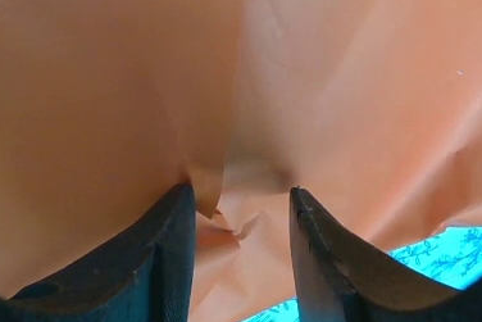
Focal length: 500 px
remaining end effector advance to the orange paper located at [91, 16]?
0.009 m.
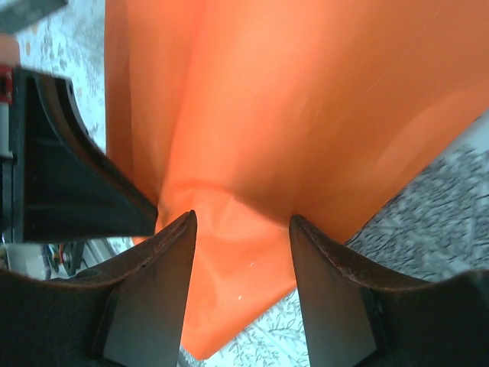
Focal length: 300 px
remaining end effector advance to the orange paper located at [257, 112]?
0.043 m.
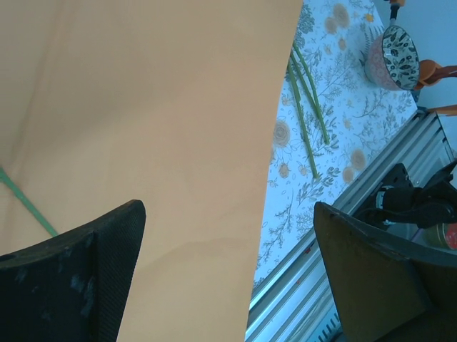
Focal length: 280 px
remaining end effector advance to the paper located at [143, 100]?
0.182 m.
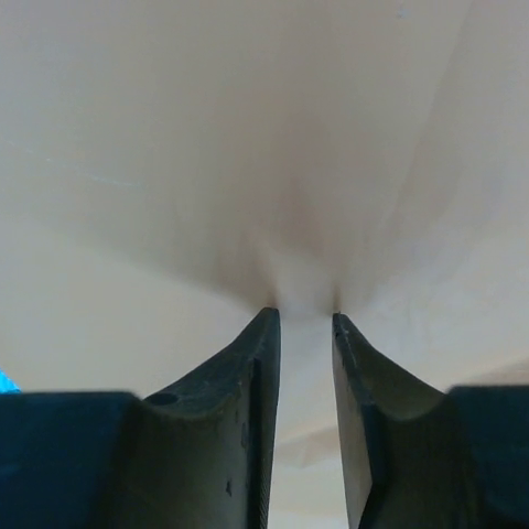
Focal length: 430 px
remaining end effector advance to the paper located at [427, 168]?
0.024 m.
